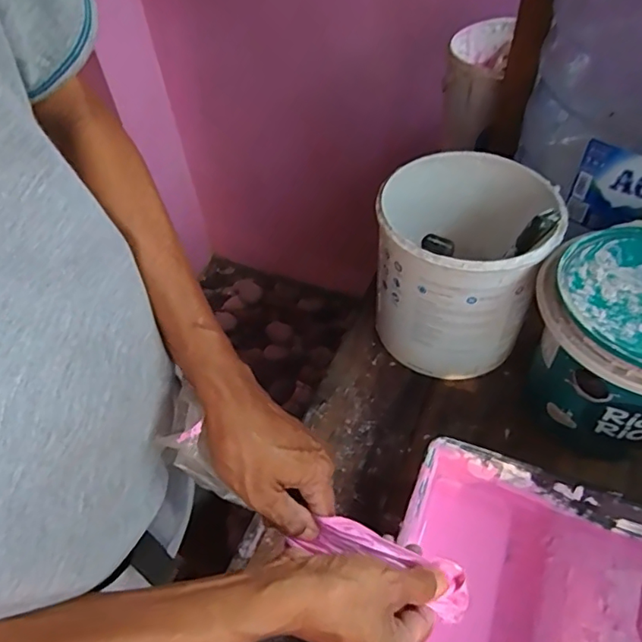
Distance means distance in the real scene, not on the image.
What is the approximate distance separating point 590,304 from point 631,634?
25.6cm

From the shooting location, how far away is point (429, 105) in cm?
121.2

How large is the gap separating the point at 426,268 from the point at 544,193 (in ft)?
0.55

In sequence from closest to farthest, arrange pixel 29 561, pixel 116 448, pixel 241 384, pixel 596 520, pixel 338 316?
pixel 29 561 < pixel 116 448 < pixel 241 384 < pixel 596 520 < pixel 338 316

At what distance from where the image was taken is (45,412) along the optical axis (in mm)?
259

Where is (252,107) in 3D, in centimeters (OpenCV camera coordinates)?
(-19.9, -61.9, 152.0)

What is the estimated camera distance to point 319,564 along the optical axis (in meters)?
0.31

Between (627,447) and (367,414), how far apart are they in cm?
26.8

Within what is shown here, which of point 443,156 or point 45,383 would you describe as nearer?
point 45,383

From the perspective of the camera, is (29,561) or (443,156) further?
(443,156)

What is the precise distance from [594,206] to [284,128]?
1.13 meters

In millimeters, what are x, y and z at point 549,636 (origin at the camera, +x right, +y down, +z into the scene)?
(179, 247, 412)

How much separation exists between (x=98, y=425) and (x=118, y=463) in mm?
35

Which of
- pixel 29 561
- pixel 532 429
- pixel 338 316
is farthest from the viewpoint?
pixel 338 316

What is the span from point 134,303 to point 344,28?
43.44 inches

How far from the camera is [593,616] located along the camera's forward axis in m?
0.41

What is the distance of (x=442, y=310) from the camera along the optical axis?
532mm

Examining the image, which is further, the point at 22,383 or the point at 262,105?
the point at 262,105

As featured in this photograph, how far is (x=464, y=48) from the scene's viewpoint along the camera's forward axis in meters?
0.81

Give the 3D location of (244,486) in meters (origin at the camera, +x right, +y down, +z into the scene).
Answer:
(-0.048, 0.103, 0.327)

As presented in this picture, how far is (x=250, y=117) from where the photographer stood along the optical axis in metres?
1.55

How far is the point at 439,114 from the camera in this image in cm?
121.4

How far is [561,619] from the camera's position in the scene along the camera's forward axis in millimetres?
416
